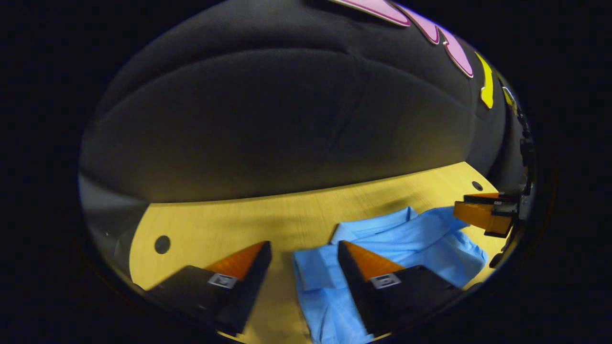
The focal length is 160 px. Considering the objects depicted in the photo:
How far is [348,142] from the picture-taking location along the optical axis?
18.0 centimetres

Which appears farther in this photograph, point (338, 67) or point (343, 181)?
point (343, 181)

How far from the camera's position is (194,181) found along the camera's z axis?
19.3cm

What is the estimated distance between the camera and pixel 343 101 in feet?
0.429

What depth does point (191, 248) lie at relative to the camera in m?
0.179

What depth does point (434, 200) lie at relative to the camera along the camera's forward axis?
245mm

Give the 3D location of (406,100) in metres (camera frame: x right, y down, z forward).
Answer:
(0.120, -0.102, 0.132)

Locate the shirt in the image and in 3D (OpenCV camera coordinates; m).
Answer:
(382, 248), at (0.113, 0.121, 0.179)

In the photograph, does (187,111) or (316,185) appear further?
(316,185)

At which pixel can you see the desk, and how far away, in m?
(229, 224), 0.231 m

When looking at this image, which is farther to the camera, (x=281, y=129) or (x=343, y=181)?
(x=343, y=181)

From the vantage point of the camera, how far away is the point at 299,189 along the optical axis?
25.6cm

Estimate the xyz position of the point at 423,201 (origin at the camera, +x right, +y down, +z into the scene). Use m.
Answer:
(0.250, 0.063, 0.249)

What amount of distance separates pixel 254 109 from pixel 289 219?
194 mm

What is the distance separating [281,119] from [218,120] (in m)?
0.063

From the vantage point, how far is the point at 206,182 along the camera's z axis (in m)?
0.202

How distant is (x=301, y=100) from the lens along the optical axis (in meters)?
0.125

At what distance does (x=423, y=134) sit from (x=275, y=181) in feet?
0.839

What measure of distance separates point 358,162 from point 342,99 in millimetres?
117
